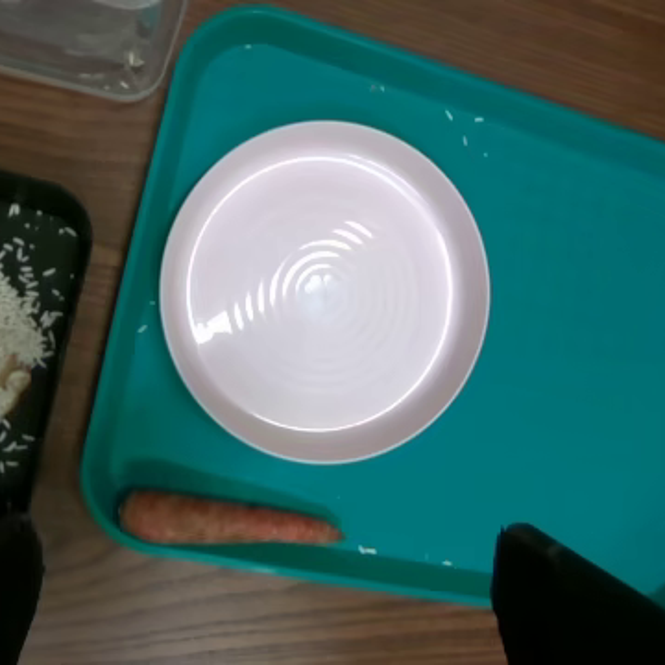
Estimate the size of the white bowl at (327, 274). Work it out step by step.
Real size ≈ 19.0 cm
Edge pixels: (325, 122), (325, 462)
Size in pixels = 462 - 122 = 340 px
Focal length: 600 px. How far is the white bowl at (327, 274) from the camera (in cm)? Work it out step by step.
Depth = focal length · real size / size in pixels = 600 · 19.0 / 340 = 33.5 cm
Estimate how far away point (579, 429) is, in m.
0.39
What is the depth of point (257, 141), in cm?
32.4
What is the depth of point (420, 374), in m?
0.36
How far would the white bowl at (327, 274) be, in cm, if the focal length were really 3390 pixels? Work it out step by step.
Depth = focal length · real size / size in pixels = 3390 · 19.0 / 340 = 189.4 cm
